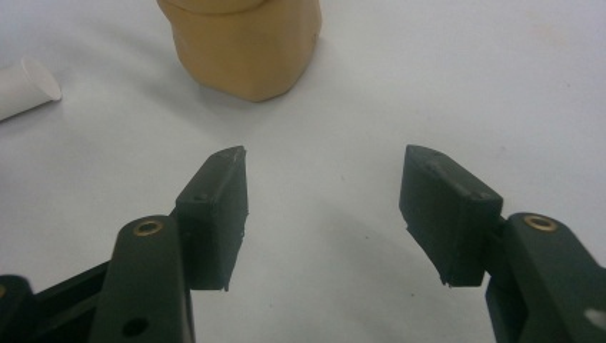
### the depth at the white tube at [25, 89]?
around 171 millimeters

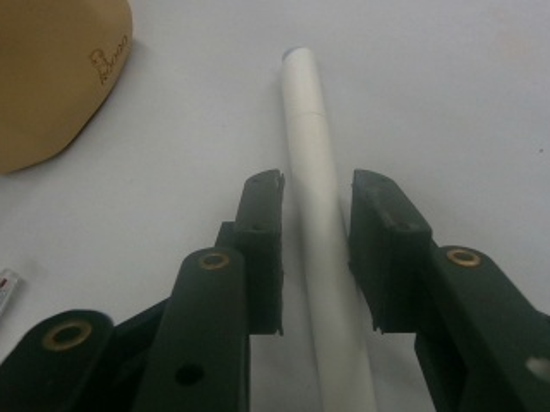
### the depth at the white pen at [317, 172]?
around 99 millimeters

